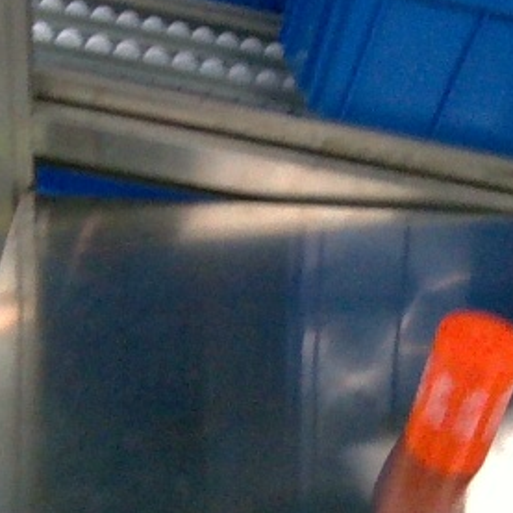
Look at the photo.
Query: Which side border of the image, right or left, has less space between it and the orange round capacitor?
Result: Right
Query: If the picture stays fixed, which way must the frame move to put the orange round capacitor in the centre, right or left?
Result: Right
